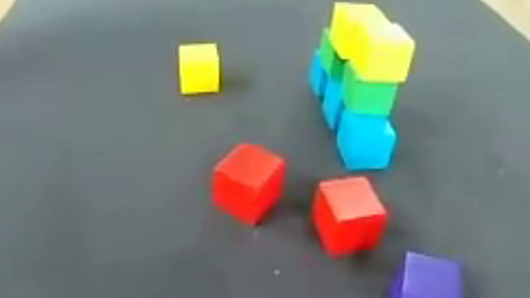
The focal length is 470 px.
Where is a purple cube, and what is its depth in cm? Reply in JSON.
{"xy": [425, 292], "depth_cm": 20.7}
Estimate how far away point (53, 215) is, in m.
0.259
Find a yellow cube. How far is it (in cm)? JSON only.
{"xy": [386, 60], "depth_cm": 27.1}
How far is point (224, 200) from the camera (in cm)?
26.8
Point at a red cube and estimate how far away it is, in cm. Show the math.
Pixel: (246, 187)
Edge pixels: (227, 212), (268, 152)
Apparent size = √((268 - 227)² + (212 - 152)²) = 73 px
Physical size ≈ 4.2 cm
Depth = focal length × physical size / apparent size = 470 × 4.2 / 73 = 27.0 cm
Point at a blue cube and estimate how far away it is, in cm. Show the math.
Pixel: (369, 139)
Edge pixels: (338, 141), (395, 141)
Apparent size = 395 - 338 = 57 px
Physical size ≈ 3.8 cm
Depth = focal length × physical size / apparent size = 470 × 3.8 / 57 = 31.3 cm
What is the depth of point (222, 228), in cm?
26.3
